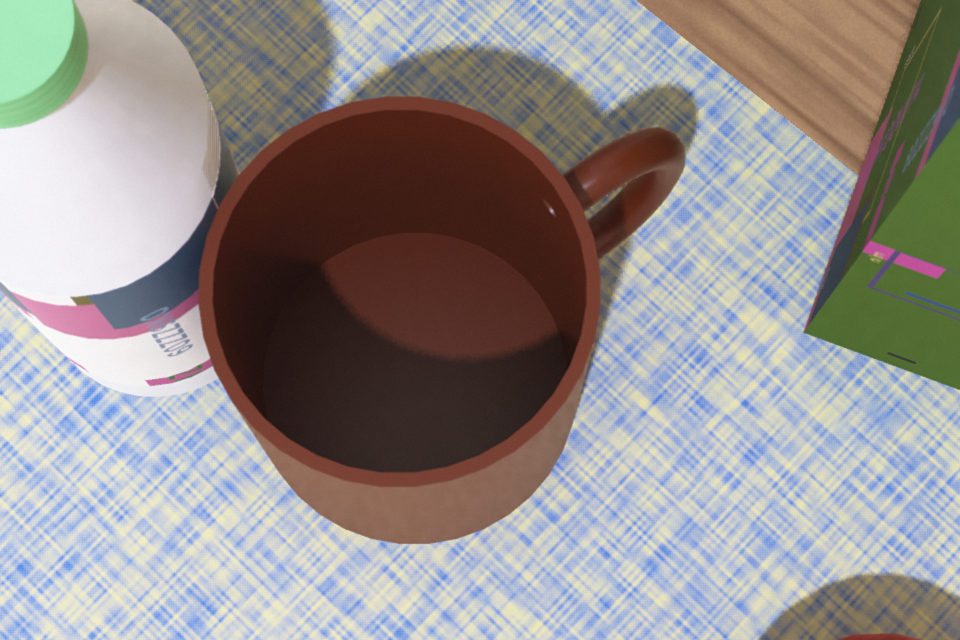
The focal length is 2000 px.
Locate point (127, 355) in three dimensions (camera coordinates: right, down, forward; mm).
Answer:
(-83, 8, 471)

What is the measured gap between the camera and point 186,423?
1.710 ft

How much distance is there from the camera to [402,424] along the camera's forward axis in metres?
0.52

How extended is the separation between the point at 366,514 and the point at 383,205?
83 mm

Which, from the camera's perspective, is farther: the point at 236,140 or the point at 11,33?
the point at 236,140

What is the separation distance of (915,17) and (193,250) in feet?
0.74

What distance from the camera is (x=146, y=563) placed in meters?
0.51

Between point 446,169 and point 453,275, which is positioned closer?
point 446,169

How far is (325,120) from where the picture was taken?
1.411 feet

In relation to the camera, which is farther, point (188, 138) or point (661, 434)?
point (661, 434)

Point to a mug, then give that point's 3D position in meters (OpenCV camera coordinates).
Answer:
(417, 306), at (-0.016, -0.004, 0.524)

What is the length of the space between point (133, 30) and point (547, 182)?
0.10 meters

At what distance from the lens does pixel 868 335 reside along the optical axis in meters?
0.51

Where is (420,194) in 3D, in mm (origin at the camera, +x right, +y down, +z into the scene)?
(-15, -31, 493)

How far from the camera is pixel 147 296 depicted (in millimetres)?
428

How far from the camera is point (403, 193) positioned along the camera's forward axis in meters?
0.49

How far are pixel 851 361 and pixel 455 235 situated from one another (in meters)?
0.11

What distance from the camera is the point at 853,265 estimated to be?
0.46 meters
